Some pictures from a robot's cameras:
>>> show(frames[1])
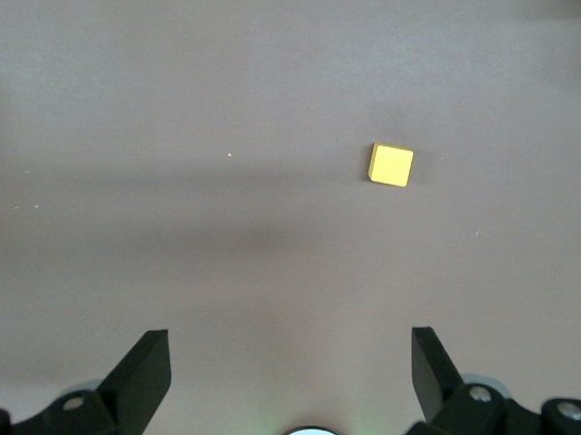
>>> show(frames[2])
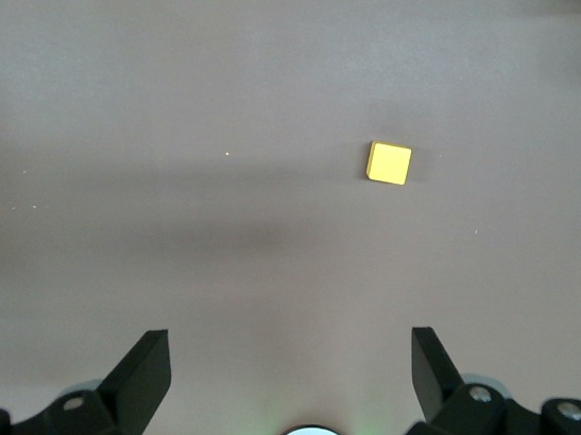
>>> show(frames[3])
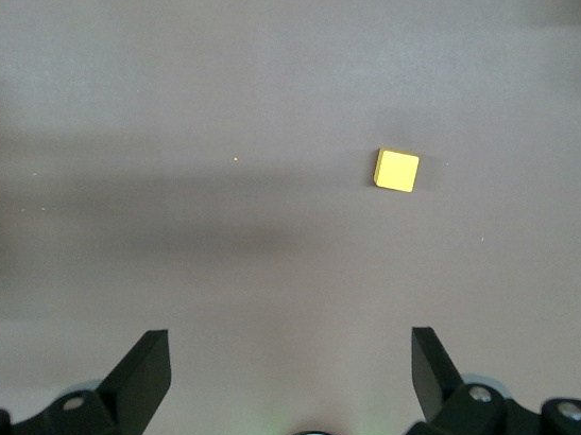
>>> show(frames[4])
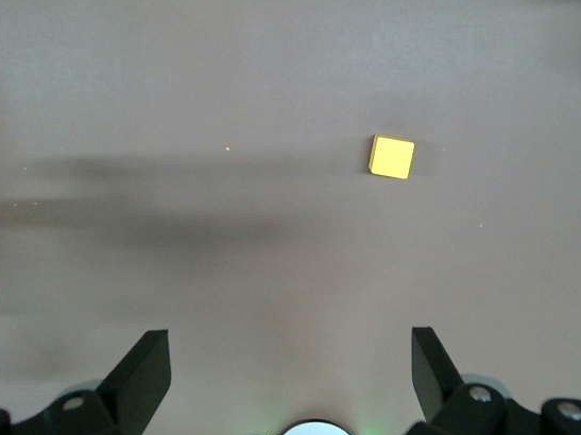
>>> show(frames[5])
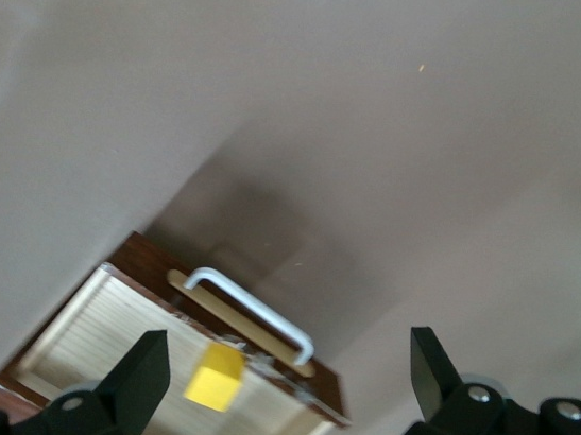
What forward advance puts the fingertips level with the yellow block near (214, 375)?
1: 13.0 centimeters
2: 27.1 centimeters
2
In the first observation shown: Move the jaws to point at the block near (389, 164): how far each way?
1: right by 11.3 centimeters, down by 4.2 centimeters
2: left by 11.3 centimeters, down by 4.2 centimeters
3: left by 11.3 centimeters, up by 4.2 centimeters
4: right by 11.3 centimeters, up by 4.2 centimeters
4
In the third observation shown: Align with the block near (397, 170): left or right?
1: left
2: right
2
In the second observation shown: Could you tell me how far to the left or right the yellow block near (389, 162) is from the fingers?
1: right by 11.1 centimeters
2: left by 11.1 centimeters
1
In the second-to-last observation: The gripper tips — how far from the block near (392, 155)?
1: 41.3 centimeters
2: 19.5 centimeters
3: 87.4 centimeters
1
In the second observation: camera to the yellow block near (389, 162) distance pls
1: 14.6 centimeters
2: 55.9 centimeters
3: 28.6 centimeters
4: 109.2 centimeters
2
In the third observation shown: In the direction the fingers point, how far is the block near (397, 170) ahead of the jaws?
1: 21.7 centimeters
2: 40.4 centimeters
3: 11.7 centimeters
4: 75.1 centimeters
2
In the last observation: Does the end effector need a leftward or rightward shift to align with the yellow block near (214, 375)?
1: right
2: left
2
